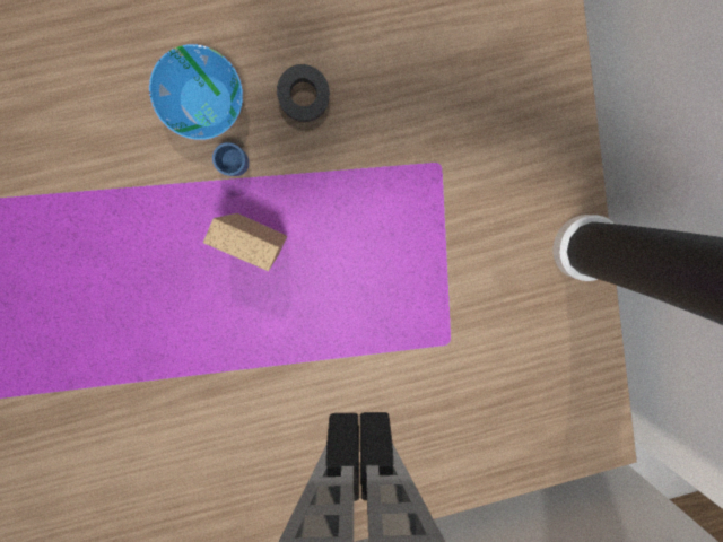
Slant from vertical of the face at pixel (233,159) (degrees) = 90
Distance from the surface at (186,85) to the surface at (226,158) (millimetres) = 95
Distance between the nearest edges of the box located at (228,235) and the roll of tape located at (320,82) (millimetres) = 135
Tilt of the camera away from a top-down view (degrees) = 11
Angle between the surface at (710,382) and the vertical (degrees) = 0
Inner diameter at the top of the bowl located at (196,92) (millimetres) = 97
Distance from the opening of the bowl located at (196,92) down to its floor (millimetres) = 41
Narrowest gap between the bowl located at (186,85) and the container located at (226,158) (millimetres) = 10
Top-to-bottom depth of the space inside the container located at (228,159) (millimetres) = 37
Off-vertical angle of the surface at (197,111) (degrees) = 90
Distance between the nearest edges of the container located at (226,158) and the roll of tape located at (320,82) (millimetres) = 68
